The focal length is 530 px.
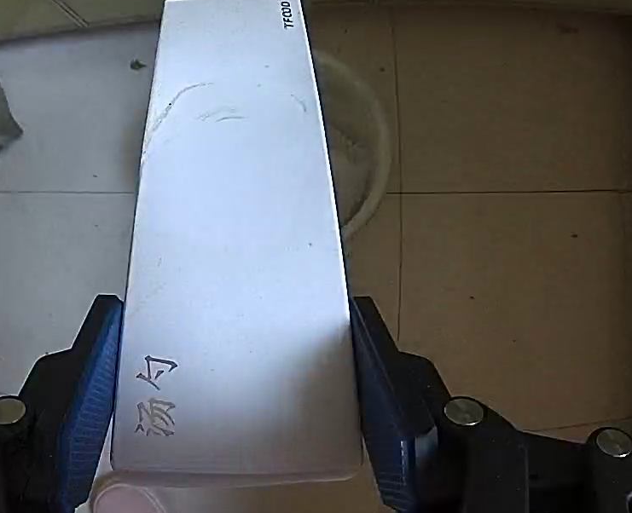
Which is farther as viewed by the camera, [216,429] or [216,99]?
[216,99]

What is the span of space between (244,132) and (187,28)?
41 millimetres

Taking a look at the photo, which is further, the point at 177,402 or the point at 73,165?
the point at 73,165

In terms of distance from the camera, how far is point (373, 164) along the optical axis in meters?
0.459

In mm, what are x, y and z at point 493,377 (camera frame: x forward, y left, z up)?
(563, -203, -140)

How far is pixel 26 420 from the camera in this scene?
0.067 meters

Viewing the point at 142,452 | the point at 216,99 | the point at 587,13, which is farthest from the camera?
the point at 587,13

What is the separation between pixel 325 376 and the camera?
105 millimetres

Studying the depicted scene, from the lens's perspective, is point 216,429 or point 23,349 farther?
point 23,349

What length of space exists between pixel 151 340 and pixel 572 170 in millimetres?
555

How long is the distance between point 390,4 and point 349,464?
55.2cm

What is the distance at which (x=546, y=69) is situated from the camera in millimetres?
533

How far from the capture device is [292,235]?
0.384 ft

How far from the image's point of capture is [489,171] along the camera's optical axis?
546 millimetres

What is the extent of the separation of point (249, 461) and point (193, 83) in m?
0.091

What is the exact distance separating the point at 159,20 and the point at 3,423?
1.947 ft

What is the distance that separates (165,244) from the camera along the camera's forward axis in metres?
0.109

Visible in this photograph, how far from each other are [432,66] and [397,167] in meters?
0.120

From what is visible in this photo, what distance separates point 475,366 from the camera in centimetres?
56.3

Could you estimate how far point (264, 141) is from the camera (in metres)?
0.124

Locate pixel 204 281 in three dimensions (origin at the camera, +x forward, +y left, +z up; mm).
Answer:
(108, 23, -5)

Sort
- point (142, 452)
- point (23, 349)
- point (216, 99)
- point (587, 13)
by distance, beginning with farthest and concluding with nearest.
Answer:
point (23, 349) → point (587, 13) → point (216, 99) → point (142, 452)

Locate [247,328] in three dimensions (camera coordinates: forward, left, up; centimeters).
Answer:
(10.6, 1.4, -1.5)
